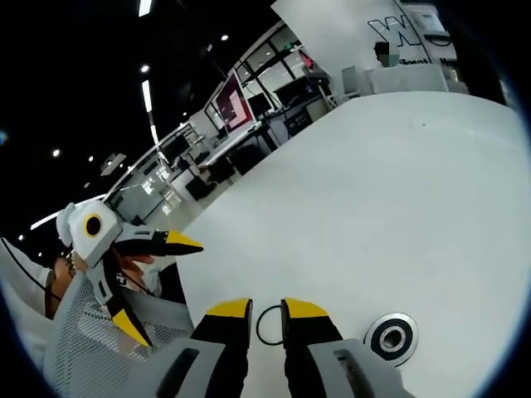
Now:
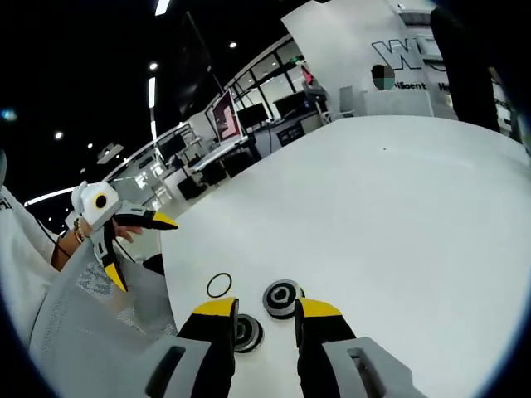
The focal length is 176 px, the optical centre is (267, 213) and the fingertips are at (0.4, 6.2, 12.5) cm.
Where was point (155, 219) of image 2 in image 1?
[169, 241]
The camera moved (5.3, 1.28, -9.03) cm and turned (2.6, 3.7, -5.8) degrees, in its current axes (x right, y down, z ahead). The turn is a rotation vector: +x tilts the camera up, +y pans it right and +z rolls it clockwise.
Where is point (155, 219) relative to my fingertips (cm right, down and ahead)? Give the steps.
Match in image 1: (169, 241)
Lens distortion: too large to triangulate
Estimated depth ~ 24.7 cm
Right of the camera ~ -18.4 cm
Down from the camera ~ 1.0 cm
From the fingertips = (right, down, depth) - fingertips = (-18.4, 1.0, 24.7) - (0.4, 6.2, 12.5) = (-18.8, -5.2, 12.2) cm
Would closing now pinch that exact spot? no
